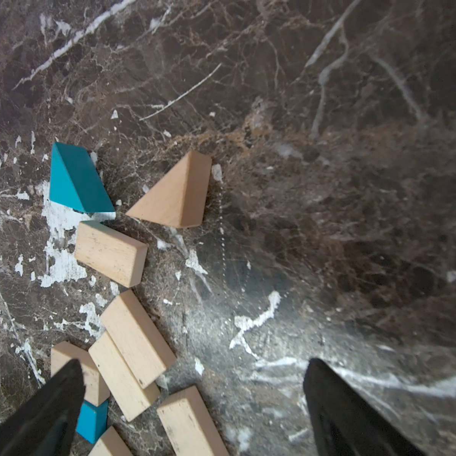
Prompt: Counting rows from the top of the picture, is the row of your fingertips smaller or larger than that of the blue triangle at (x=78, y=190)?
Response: larger

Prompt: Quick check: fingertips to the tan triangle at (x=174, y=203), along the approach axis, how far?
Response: 7.0 cm

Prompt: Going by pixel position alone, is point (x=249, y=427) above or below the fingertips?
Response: below

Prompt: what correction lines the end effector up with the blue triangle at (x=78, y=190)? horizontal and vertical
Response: 8.2 cm to the left / 3.0 cm up

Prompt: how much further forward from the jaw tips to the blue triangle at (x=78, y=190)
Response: 10.9 cm

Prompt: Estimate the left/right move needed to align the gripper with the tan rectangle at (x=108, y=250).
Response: 6.3 cm to the left

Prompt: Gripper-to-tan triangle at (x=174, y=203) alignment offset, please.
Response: 1.2 cm to the left / 3.6 cm up

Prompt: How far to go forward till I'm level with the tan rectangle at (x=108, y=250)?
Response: 9.8 cm

